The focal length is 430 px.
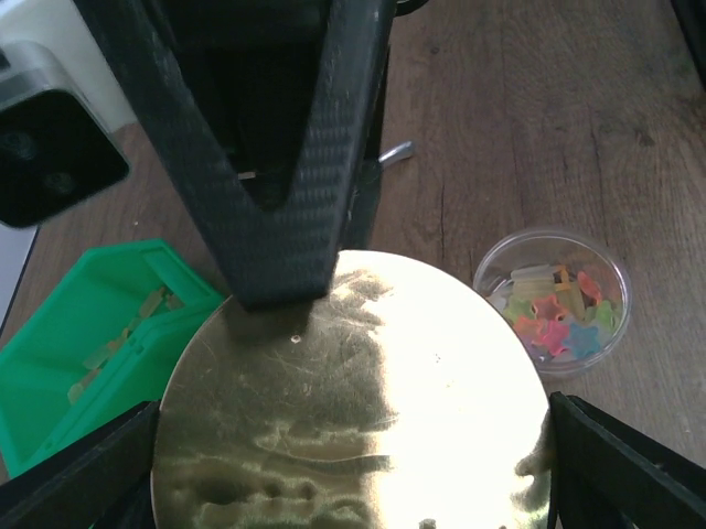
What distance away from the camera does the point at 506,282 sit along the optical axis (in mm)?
309

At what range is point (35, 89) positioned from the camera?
11.2 centimetres

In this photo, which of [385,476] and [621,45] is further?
[621,45]

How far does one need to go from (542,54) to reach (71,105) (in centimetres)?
38.1

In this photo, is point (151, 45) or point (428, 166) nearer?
point (151, 45)

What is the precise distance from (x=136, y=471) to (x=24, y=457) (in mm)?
314

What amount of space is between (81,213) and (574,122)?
546 millimetres

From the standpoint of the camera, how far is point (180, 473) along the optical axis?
0.083m

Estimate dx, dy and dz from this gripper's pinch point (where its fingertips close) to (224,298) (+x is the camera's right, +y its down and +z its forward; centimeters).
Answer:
(-11.1, -1.0, 26.2)

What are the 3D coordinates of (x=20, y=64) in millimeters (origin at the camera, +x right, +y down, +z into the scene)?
(-87, -53, 110)

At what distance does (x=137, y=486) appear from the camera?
0.270ft

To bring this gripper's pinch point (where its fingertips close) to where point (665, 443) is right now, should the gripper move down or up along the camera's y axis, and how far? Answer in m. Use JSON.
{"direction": "down", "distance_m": 0.065}

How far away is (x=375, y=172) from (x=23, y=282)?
546mm

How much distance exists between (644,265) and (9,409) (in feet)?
1.583

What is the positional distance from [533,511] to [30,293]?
59.1cm

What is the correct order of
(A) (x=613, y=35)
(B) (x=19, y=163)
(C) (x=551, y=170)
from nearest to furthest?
(B) (x=19, y=163), (C) (x=551, y=170), (A) (x=613, y=35)

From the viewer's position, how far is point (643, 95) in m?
0.329

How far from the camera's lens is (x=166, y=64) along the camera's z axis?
0.073 metres

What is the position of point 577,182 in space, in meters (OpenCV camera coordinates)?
(0.164, -0.064, 0.321)

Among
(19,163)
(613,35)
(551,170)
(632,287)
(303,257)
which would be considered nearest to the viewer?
(303,257)

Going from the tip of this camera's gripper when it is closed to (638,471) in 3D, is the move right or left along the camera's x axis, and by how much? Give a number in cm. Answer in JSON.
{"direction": "right", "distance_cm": 4.2}

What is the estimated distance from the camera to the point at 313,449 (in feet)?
0.278

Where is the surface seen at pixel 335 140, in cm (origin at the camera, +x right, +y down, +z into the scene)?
(-0.4, -2.1, 7.3)

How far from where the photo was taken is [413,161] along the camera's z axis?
0.379 m

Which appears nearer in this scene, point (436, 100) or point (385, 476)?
point (385, 476)

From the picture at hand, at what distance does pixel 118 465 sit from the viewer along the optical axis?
0.245 feet

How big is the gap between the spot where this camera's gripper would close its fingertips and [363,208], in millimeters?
74
